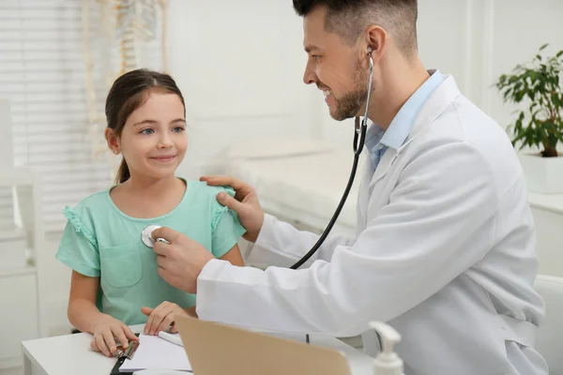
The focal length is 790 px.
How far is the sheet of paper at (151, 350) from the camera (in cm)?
124.8
